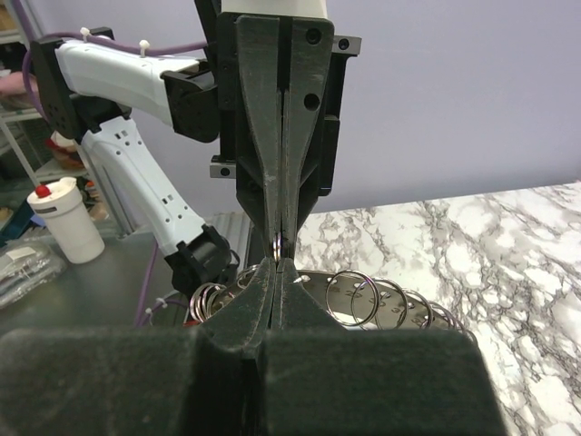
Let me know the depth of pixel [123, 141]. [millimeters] 476 millimeters.
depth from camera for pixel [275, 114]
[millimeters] 175 millimeters.
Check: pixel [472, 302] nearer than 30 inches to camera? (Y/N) Y.
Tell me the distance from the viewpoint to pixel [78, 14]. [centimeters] 60.9 centimeters.
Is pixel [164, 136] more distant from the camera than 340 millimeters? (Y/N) Y.
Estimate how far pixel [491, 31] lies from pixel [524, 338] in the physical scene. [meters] 0.526 meters.
